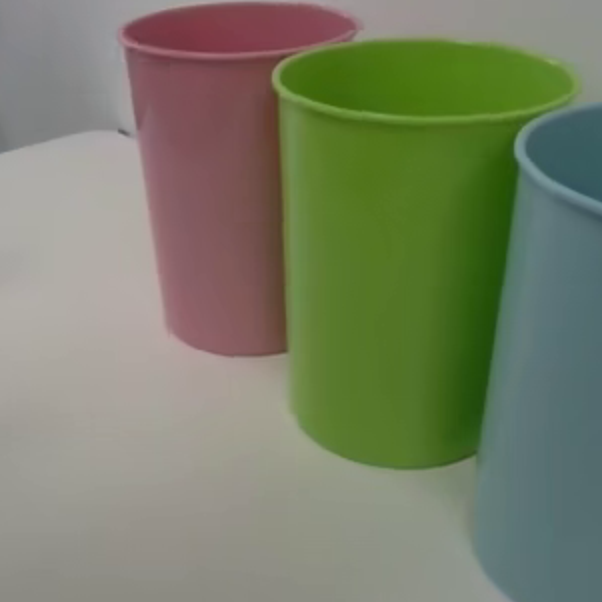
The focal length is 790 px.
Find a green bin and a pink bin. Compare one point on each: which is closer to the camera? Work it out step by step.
Green bin: pixel (409, 277), depth ≈ 41.1 cm
Pink bin: pixel (229, 197), depth ≈ 52.1 cm
Comparison: 41.1 < 52.1
Closer: green bin
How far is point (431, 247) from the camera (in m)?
0.40
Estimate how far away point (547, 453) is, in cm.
35.9
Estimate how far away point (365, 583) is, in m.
0.42
